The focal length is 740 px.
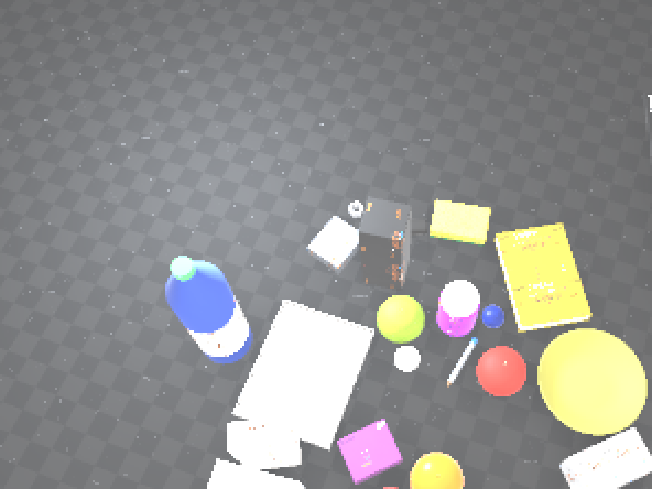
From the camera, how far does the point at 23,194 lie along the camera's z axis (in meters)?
1.495

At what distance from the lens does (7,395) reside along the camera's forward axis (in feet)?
4.323

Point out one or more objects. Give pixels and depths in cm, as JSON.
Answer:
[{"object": "tray", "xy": [305, 373], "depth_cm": 128.3}, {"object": "bowl", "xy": [591, 382], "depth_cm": 122.9}, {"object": "sponge", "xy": [459, 223], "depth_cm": 135.5}]

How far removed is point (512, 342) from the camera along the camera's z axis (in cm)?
127.6

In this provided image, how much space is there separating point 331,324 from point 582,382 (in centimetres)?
44.2

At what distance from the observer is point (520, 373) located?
1.187m

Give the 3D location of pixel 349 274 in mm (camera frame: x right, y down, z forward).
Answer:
(46, 54, 1361)

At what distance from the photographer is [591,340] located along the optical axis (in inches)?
48.85

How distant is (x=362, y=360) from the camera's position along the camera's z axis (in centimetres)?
127.2

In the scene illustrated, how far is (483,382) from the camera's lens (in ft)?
3.943

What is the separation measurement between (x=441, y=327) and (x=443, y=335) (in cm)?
2.0

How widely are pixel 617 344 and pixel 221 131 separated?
86.3 cm

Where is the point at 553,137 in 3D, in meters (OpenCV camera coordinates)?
(0.461, -0.215, 1.453)

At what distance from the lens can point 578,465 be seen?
1.109 metres
